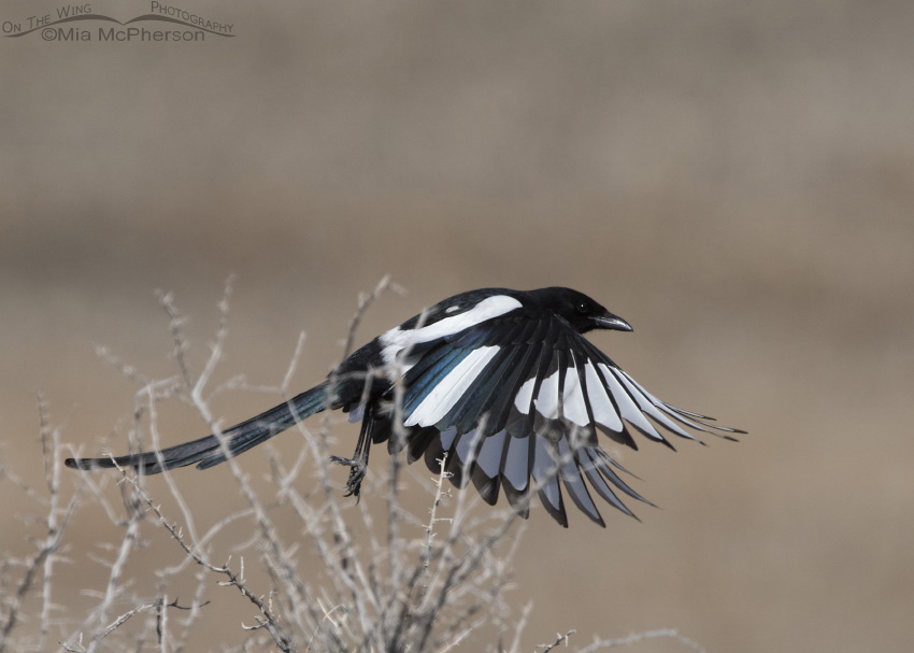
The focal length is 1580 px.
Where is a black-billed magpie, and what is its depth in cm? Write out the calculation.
Position in the image: (480, 400)
Edge pixels: (71, 459), (738, 433)
Apparent size = √((738 - 71)² + (459 - 433)²) = 668 px
Actual size ≈ 52.0 cm
Depth = focal length · actual size / apparent size = 1580 · 52.0 / 668 = 123.0 cm
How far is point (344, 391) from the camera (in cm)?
131.3
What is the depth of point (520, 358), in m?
1.257
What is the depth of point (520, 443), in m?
1.227
